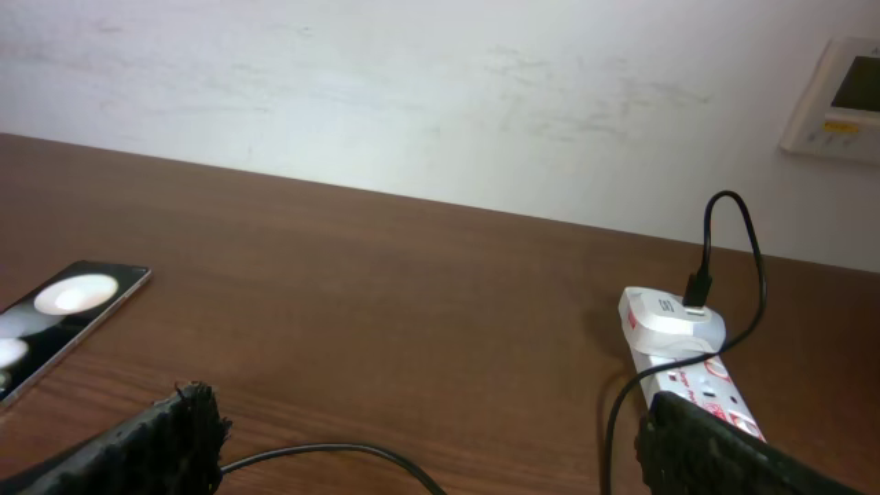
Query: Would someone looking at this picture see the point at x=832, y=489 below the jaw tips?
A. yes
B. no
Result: A.
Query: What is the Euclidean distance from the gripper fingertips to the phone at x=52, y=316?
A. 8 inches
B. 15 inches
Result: B.
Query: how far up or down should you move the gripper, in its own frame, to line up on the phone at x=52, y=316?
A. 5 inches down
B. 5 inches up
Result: A.
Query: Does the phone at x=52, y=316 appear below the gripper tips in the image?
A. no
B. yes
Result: A.
